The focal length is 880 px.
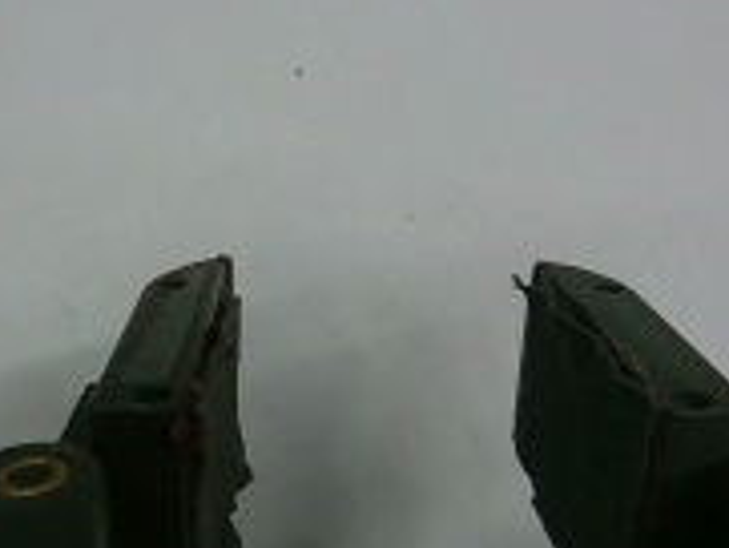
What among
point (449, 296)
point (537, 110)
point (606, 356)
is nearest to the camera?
point (606, 356)

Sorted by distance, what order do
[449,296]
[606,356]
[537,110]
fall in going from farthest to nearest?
[537,110] → [449,296] → [606,356]

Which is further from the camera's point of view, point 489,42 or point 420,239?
point 489,42

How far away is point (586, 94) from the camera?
0.591ft

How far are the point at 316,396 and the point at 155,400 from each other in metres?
0.062

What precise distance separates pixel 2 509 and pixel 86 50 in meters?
0.125

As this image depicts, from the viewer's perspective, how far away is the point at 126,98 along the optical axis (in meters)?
0.165

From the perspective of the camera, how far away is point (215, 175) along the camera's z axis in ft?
0.516

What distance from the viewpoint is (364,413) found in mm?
137

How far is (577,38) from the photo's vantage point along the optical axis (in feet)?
0.618

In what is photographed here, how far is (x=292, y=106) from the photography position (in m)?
0.169

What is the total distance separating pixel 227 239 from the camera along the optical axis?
0.151m

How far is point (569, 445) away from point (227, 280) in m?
0.042

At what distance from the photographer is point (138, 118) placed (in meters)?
0.162

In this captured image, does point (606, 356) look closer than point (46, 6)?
Yes

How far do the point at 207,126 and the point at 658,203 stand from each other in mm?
85

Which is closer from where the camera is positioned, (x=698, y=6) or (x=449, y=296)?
(x=449, y=296)

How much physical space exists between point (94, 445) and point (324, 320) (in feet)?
0.241

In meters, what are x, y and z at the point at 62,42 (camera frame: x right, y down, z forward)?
(-0.060, -0.046, 0.170)

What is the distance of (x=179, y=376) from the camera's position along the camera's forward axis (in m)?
0.078

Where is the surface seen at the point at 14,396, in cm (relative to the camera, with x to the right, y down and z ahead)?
(-5.4, 1.9, 13.0)

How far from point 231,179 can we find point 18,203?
0.123ft

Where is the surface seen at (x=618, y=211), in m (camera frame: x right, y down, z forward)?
(0.046, -0.011, 0.165)
